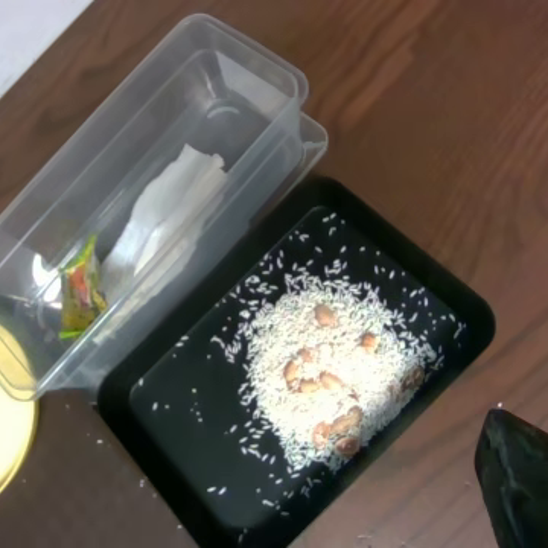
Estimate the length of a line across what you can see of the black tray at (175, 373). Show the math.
True size ≈ 28.6 cm
Opposite edges: (162, 495), (413, 245)
Size in pixels = √((413 - 162)² + (495 - 245)²) = 354 px
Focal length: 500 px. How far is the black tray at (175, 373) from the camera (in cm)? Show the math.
Depth = focal length × true size / size in pixels = 500 × 28.6 / 354 = 40.4 cm
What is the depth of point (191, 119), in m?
0.476
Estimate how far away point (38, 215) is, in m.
0.419
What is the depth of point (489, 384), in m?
0.369
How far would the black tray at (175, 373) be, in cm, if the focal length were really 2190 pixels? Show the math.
Depth = focal length × true size / size in pixels = 2190 × 28.6 / 354 = 176.9 cm
